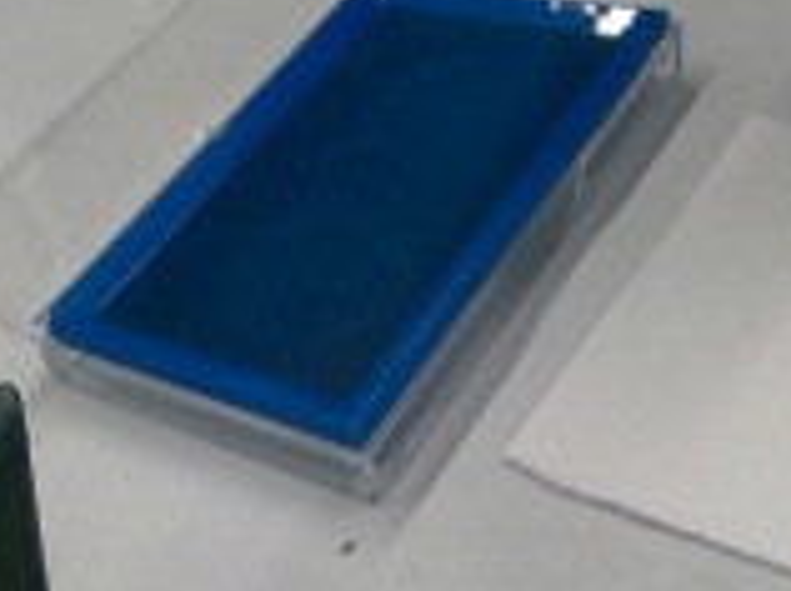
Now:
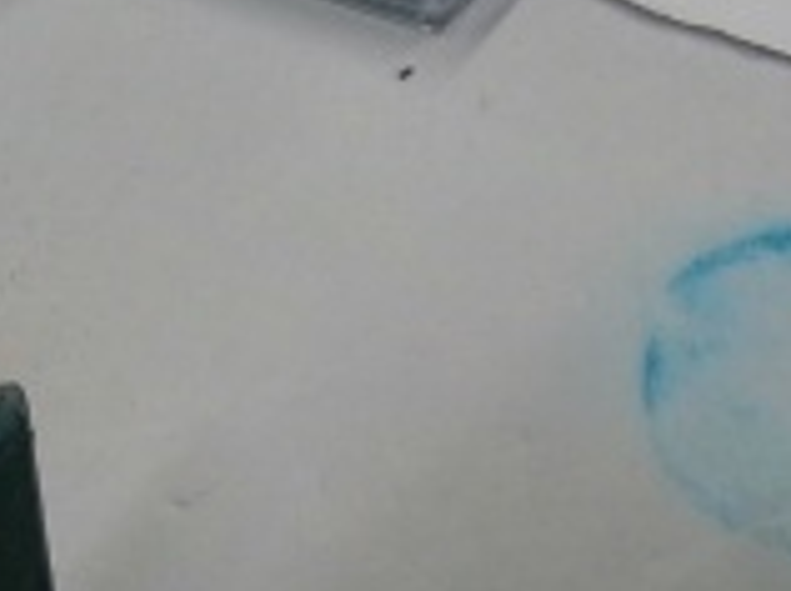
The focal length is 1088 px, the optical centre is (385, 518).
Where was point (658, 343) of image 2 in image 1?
out of view
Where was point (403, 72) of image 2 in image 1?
[345, 546]
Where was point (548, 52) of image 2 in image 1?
[470, 525]
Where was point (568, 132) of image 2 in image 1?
out of view
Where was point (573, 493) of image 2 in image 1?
out of view
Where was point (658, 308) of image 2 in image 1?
out of view
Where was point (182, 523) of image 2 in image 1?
out of view
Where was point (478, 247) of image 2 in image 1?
out of view
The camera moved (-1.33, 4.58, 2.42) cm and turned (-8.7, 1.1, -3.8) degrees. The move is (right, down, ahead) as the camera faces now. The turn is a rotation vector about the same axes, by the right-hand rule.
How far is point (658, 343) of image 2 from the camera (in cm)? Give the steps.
Same point in image 1: out of view, so can't triangulate
Estimated depth ≈ 14.1 cm
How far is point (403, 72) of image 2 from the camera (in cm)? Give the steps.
Same point in image 1: (345, 546)
Lens distortion: small
Corrected for the turn = (345, 546) rotated by (8.7, -1.1, 3.8) degrees = (327, 377)
Disparity in y = 377 − 72 = 305 px
Pixels from centre = 377 − 518 = -141 px
Depth = (focal length × move down − pixels from centre × move ahead) ÷ disparity = (1088 × 4.58 − (-141) × 2.42) ÷ 305 = (4983.04 − (-341.22)) ÷ 305 = 5324.26 ÷ 305 = 17.5 cm
